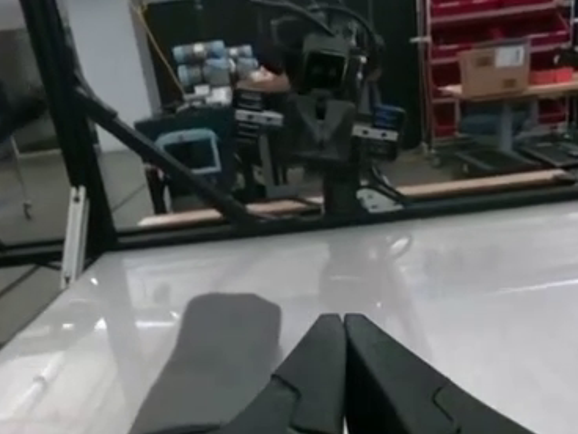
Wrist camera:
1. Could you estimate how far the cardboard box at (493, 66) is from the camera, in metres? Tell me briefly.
Seen from the camera, the cardboard box at (493, 66) lies at a depth of 2.475 metres.
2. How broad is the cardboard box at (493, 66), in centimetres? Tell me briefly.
Measured across, the cardboard box at (493, 66) comes to 31.9 centimetres.
